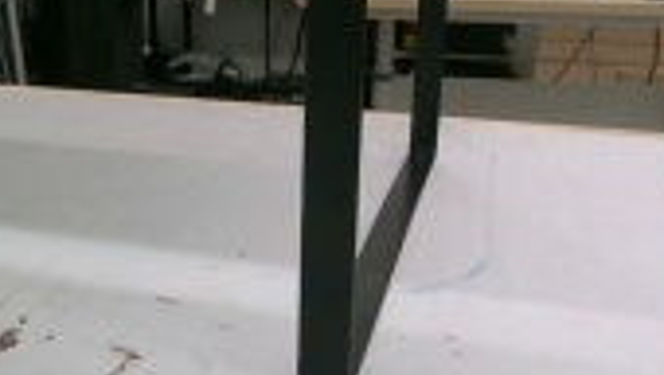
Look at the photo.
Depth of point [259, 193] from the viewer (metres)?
around 0.333 m
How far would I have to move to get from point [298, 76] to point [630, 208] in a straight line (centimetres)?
around 295.2 cm
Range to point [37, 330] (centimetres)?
around 22.2 cm
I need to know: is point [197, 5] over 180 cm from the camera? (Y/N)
Y
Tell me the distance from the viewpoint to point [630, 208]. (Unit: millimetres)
around 328 mm
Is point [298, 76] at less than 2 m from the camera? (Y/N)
N
